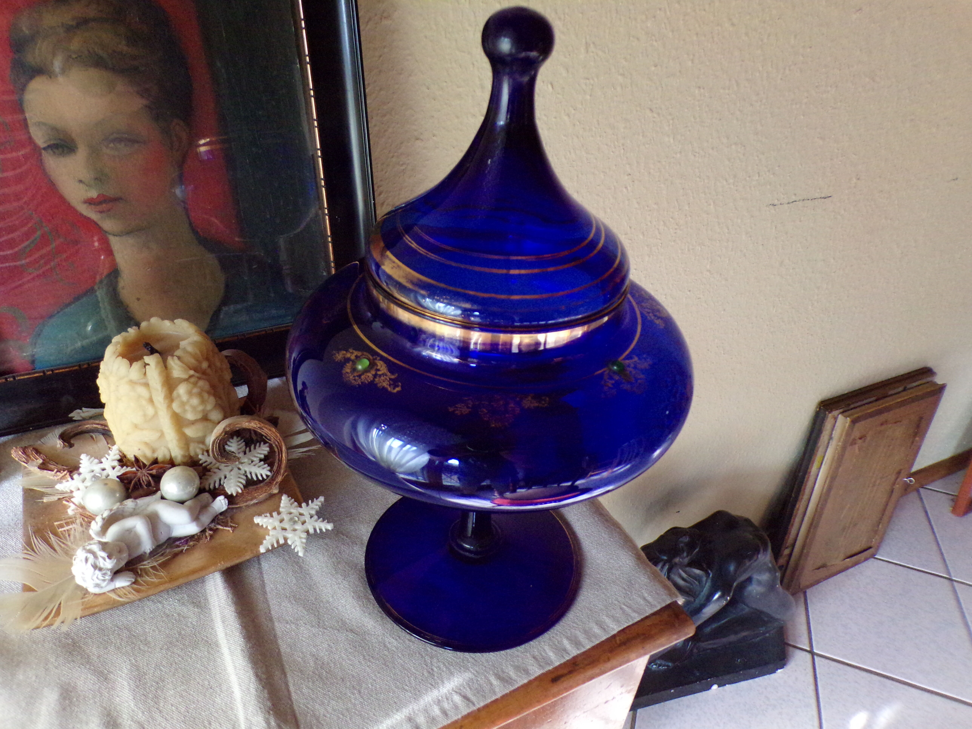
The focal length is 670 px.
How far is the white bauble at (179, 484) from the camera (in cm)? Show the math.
Edges: (159, 484), (200, 484)
True size: about 2.2 cm
Size in pixels = 200 - 159 = 41 px
Distance = focal length * true size / size in pixels = 670 * 2.2 / 41 = 36.0 cm
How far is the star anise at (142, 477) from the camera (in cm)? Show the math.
Edges: (121, 465), (173, 465)
True size: about 3.0 cm
Size in pixels = 173 - 121 = 52 px
Distance = focal length * true size / size in pixels = 670 * 3.0 / 52 = 38.7 cm
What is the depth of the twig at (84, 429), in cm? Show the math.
Edges: (58, 440), (108, 424)
True size: about 3.2 cm
Size in pixels = sqrt((108 - 58)^2 + (440 - 424)^2) = 52 px
Distance = focal length * true size / size in pixels = 670 * 3.2 / 52 = 41.2 cm
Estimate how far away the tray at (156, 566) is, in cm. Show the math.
Edges: (1, 608), (303, 501)
True size: about 18.5 cm
Size in pixels = sqrt((303 - 1)^2 + (608 - 501)^2) = 320 px
Distance = focal length * true size / size in pixels = 670 * 18.5 / 320 = 38.7 cm
